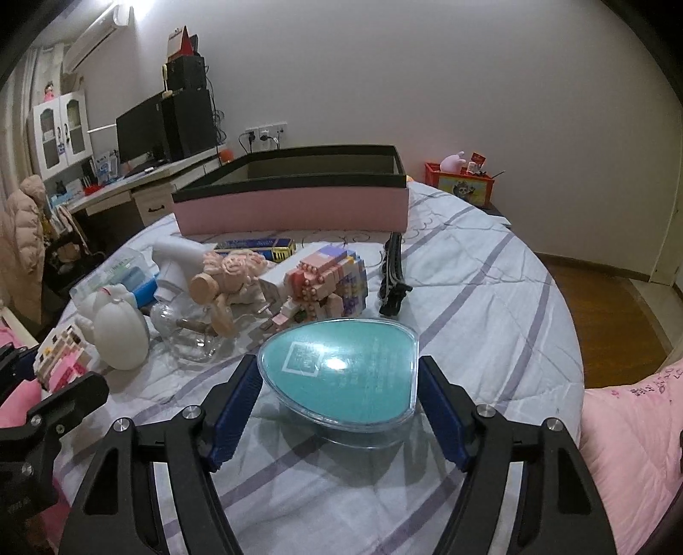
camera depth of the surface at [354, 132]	1.188 m.
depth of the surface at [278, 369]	0.106 m.
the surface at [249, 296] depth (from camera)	0.162 m.
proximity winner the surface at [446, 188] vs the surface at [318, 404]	The surface at [318, 404].
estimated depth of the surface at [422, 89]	0.978 m.
